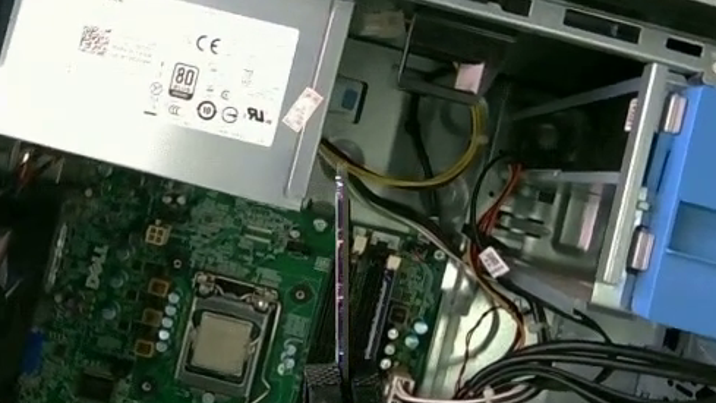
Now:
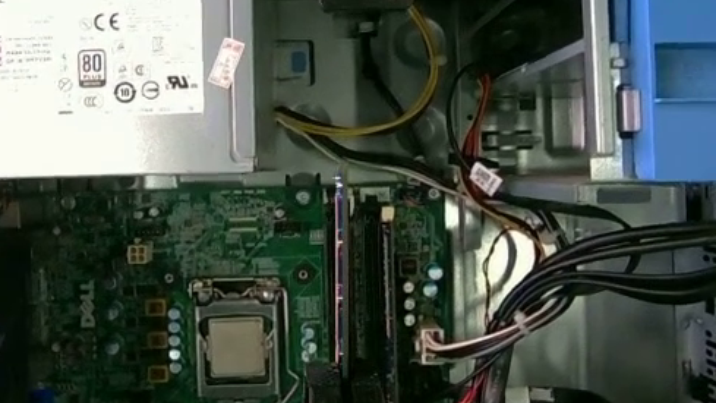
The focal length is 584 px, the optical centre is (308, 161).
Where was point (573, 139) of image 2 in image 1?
[579, 241]
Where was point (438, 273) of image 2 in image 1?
[423, 328]
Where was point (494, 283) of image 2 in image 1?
[470, 351]
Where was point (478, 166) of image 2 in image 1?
[490, 250]
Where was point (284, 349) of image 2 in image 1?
[264, 358]
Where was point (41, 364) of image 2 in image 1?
[41, 309]
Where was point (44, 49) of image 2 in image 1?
[146, 52]
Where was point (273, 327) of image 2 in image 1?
[259, 335]
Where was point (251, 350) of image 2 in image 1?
[233, 350]
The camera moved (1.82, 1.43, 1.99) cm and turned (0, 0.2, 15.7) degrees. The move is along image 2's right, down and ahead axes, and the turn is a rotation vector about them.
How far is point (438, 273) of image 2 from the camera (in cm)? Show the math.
Match in image 1: (423, 328)
Lens distortion: small
Corrected for the turn = (423, 328) rotated by (0, -0.2, -15.7) degrees = (462, 291)
Shift in x = 462 - 438 = 24 px
Pixels from centre = 462 - 308 = 154 px
Depth = (focal length * move right - pixels from centre * move ahead) / shift = (584 * 1.82 - 154 * 1.99) / 24 = (1062.88 - 306.46) / 24 = 756.42 / 24 = 31.5 cm
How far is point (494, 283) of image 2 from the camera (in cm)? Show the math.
Match in image 1: (470, 351)
Lens distortion: small
Corrected for the turn = (470, 351) rotated by (0, -0.2, -15.7) degrees = (513, 300)
Shift in x = 513 - 494 = 19 px
Pixels from centre = 513 - 308 = 205 px
Depth = (focal length * move right - pixels from centre * move ahead) / shift = (584 * 1.82 - 205 * 1.99) / 19 = (1062.88 - 407.95) / 19 = 654.93 / 19 = 34.5 cm
